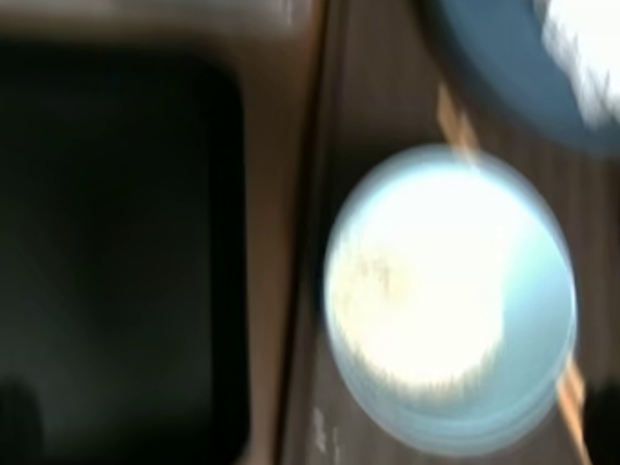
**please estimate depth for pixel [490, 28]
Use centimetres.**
33.3

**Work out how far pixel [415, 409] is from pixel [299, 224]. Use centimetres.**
10.1

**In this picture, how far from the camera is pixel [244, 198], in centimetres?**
25.2

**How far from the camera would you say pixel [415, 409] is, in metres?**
0.266

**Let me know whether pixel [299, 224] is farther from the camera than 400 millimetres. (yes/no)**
no

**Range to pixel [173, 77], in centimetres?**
27.1

